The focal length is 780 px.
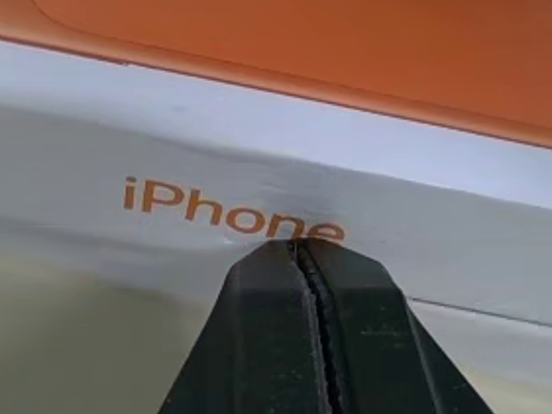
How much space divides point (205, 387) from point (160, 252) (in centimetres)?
3.9

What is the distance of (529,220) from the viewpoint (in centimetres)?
9.3

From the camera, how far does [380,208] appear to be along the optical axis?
0.093 meters

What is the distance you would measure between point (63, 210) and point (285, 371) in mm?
44

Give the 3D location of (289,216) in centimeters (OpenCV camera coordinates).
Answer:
(0.2, 0.1, 9.5)

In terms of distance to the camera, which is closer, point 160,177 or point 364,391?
point 364,391

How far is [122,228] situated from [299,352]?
0.039 metres

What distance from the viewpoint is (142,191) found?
0.094 meters

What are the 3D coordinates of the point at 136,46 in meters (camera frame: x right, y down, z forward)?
(-0.017, -0.019, 0.092)

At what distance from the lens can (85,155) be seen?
0.090 meters

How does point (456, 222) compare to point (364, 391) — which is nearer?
point (364, 391)

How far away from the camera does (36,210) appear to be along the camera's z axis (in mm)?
99

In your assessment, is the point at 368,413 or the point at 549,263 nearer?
the point at 368,413

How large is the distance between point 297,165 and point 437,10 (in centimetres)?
3.6

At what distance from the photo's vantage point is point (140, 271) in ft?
0.357

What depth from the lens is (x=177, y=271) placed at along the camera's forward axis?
0.107m

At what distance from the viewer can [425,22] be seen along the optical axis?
10.5 cm

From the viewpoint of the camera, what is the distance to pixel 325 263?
0.290 feet

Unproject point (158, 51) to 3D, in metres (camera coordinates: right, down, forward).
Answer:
(-0.014, -0.019, 0.092)
